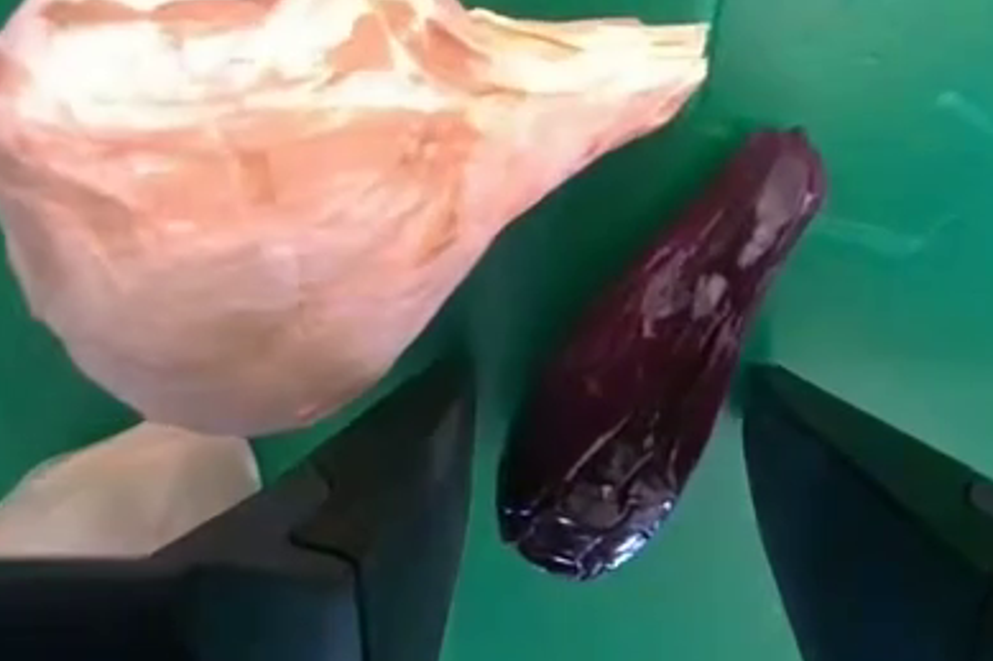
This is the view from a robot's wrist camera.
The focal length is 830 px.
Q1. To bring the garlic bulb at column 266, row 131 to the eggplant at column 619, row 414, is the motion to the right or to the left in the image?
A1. right

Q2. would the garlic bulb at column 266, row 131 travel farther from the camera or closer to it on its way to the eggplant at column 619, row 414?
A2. farther

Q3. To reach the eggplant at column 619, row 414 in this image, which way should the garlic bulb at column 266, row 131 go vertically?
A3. down

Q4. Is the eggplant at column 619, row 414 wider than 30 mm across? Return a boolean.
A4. false

